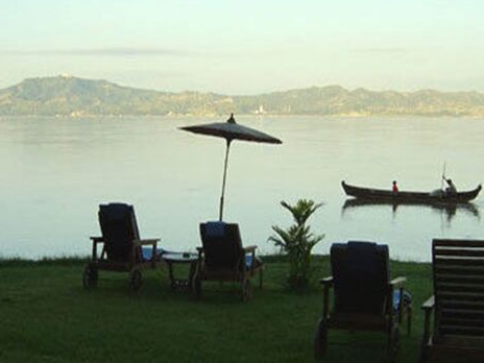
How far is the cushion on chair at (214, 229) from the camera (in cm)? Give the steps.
Edge pixels: (204, 228), (224, 228)
Physical span ≈ 24.0 cm
Span in the image = 224 - 204 = 20 px
Focal length ≈ 950 px
Depth = focal length · physical span / span in the image = 950 · 24.0 / 20 = 1140.0 cm
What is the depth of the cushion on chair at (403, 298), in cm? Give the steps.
Edge pixels: (397, 289), (397, 309)
Physical span ≈ 19.7 cm
Span in the image = 309 - 289 = 20 px
Depth = focal length · physical span / span in the image = 950 · 19.7 / 20 = 935.8 cm
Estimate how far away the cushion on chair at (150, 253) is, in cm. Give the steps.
Edge pixels: (141, 250), (166, 251)
Physical span ≈ 32.8 cm
Span in the image = √((166 - 141)² + (251 - 250)²) = 25 px
Depth = focal length · physical span / span in the image = 950 · 32.8 / 25 = 1246.4 cm
